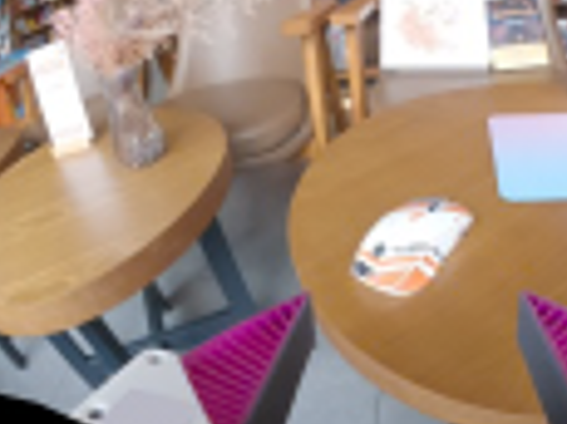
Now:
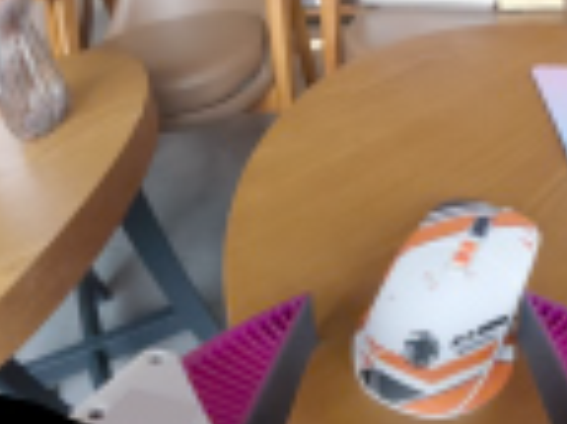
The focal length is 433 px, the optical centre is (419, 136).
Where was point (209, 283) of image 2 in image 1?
[257, 300]
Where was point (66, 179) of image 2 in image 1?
[175, 191]
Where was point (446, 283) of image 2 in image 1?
[400, 223]
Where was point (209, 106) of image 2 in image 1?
[263, 153]
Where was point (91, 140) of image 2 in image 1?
[189, 168]
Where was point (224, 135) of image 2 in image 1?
[269, 183]
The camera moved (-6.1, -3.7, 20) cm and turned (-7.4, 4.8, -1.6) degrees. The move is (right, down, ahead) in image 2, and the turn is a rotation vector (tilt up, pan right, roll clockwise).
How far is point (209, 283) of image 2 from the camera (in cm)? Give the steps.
In image 1: (257, 300)
Lens distortion: too large to triangulate
Estimated depth ≈ 81.3 cm
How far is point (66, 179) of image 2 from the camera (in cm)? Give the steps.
In image 1: (175, 191)
Lens distortion: too large to triangulate
Estimated depth ≈ 26.6 cm
